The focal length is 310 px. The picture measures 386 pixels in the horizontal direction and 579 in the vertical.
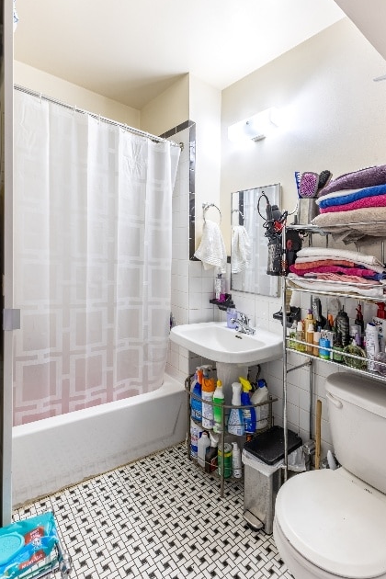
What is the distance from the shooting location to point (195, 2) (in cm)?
152

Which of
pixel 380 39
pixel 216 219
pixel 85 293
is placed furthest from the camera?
pixel 216 219

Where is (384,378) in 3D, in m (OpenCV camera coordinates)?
(0.71, 0.33, 1.12)

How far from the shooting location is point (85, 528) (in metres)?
1.48

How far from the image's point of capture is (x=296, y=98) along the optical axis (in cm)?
175

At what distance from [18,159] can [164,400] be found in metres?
1.62

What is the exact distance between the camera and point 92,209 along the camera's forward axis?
1.84 m

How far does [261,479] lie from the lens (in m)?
1.49

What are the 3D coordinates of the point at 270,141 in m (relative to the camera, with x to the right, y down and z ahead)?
(0.47, -0.88, 1.89)

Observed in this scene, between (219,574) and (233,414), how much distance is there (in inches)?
27.2

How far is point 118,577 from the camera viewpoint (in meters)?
1.24

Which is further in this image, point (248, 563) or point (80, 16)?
point (80, 16)

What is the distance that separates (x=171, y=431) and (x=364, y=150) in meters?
2.01

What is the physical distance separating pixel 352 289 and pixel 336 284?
7cm

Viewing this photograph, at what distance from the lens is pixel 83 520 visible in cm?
153

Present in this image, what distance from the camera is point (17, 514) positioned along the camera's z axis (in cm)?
156

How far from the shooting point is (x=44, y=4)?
62.2 inches

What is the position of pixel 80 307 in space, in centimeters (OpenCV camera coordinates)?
(-65, 11, 181)

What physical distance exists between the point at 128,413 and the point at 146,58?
7.14 ft

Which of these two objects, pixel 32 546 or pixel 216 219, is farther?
pixel 216 219

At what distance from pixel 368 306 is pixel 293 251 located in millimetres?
430

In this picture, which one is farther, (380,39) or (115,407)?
(115,407)

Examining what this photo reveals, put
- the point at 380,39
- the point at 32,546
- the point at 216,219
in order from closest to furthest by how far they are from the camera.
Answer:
the point at 32,546 → the point at 380,39 → the point at 216,219
